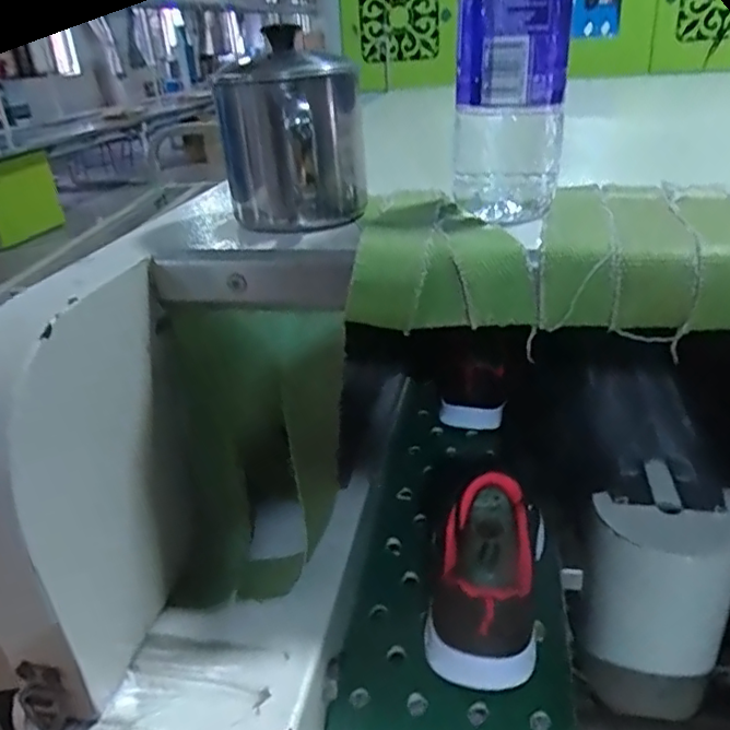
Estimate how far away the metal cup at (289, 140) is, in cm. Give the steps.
Endpoints: (290, 50), (290, 231)
Actual size ≈ 10.7 cm
Size in pixels = 231 − 50 = 181 px
Focal length ≈ 640 px
Depth = focal length × actual size / size in pixels = 640 × 10.7 / 181 = 37.8 cm
